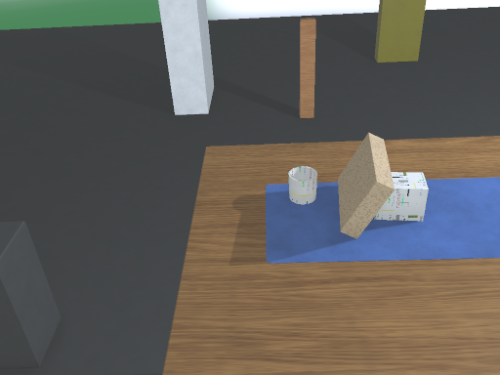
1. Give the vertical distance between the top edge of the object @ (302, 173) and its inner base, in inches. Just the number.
2.0
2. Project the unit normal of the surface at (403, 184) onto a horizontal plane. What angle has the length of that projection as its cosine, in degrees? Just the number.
89
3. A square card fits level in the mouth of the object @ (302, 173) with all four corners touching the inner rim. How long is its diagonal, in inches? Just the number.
1.9
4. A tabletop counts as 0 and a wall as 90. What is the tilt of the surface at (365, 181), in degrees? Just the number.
63
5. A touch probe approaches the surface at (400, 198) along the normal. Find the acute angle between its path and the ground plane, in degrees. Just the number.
0
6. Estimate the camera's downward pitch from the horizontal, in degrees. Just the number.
33
